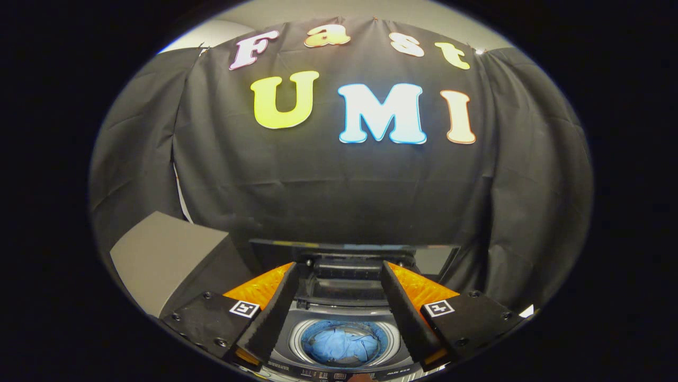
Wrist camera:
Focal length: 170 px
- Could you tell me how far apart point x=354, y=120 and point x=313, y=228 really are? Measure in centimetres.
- 57.9 cm
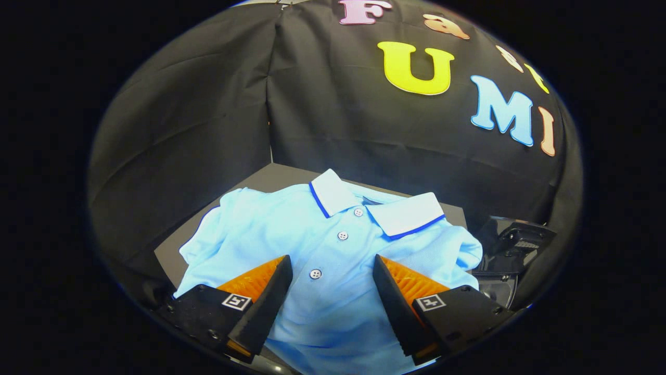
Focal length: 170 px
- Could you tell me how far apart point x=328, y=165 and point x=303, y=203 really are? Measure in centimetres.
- 60.3 cm
